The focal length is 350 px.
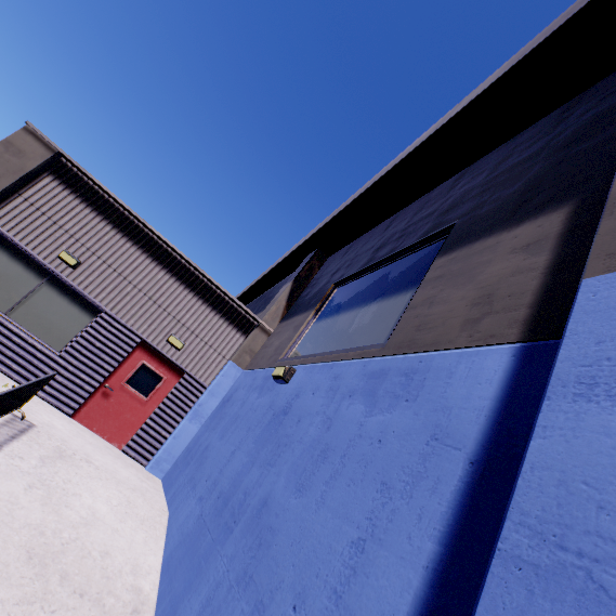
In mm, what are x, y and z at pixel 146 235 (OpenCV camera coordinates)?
(-4658, -2067, 9966)

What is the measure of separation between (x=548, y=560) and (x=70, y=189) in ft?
38.1

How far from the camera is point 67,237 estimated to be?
29.8 feet

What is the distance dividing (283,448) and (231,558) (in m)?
1.39

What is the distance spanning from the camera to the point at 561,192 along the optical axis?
3998mm

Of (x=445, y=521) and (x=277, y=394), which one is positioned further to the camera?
(x=277, y=394)

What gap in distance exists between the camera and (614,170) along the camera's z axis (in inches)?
140

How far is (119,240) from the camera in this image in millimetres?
9618

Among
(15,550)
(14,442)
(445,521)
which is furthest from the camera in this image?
(14,442)

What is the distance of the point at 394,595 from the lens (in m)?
2.17

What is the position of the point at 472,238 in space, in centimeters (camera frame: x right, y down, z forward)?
(226, -94, 485)

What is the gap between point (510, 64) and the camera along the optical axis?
5.87 m

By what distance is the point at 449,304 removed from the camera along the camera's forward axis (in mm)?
4110

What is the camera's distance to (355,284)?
26.4ft

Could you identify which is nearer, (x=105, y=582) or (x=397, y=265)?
(x=105, y=582)

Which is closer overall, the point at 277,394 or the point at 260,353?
the point at 277,394

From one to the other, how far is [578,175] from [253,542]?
543 cm

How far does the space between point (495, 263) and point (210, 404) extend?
26.6 feet

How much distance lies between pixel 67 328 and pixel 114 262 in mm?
2086

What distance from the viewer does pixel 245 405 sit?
7.62 metres

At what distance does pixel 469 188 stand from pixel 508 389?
15.6 feet

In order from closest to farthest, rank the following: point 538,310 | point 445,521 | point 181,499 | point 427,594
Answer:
point 427,594, point 445,521, point 538,310, point 181,499

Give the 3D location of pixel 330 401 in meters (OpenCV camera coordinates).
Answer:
(0.31, 1.28, 4.69)
